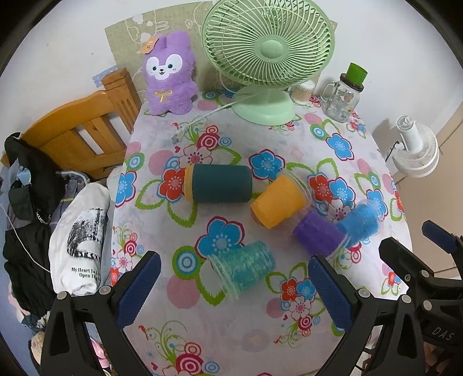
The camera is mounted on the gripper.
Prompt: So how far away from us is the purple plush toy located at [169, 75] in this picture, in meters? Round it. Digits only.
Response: 0.31

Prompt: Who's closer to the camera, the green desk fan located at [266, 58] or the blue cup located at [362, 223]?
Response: green desk fan

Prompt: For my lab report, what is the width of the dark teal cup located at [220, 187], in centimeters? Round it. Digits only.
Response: 6

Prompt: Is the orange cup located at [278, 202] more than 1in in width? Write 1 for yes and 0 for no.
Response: 1

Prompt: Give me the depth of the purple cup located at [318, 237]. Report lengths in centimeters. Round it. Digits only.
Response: 24

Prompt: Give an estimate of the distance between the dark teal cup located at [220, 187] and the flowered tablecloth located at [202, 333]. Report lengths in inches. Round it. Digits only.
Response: 10

